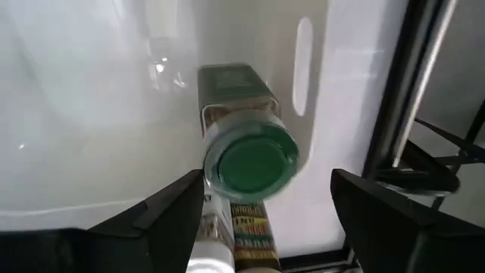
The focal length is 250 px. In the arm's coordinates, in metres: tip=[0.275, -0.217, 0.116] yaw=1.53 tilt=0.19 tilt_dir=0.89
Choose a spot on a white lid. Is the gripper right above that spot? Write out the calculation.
White lid: pixel (211, 260)
Spot straight below the gripper: (270, 179)
Gap right in the image: about -0.030 m
Gap up in the image: about -0.066 m
Image right, in the arm's axes = (cos(yaw), sin(yaw)) = (cos(1.53), sin(1.53)) = (0.041, 0.999)
Image up, in the arm's axes = (-sin(yaw), cos(yaw)) = (-0.999, 0.041)
Move = gap right * image right + gap up * image up = -0.030 * (0.041, 0.999) + (-0.066) * (-0.999, 0.041) = (0.065, -0.033) m
Target = tip + move = (0.275, -0.217) + (0.065, -0.033) = (0.340, -0.250) m
Distance to move = sqrt(0.065^2 + (-0.033)^2) = 0.073 m
Lined up (within 0.02 m)? 0.073 >= 0.02, so no
